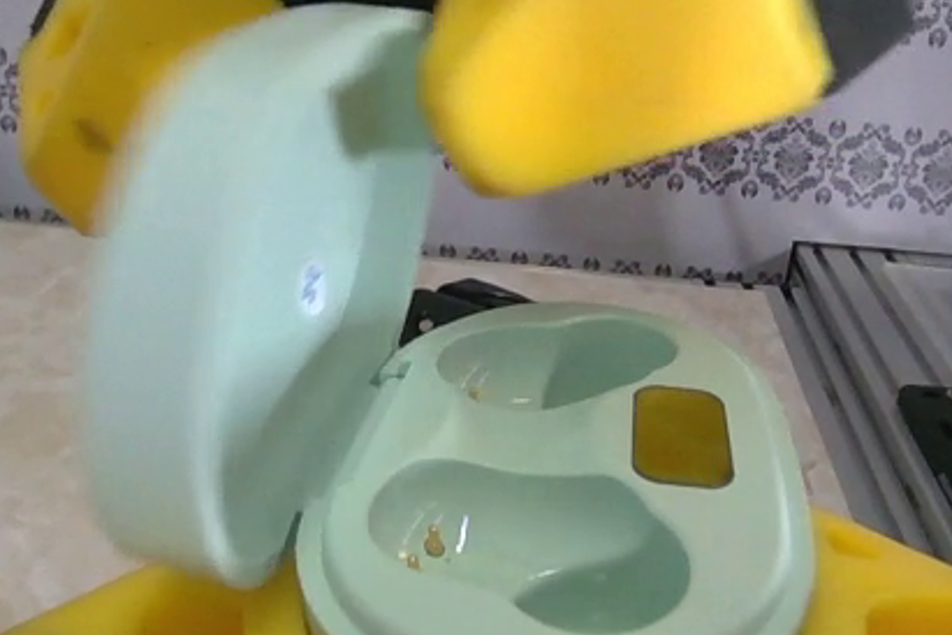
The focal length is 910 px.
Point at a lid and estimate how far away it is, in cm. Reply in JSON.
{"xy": [188, 327], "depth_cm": 6.1}
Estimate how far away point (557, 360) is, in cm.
9.7
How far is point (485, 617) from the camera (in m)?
0.06
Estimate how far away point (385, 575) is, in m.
0.07
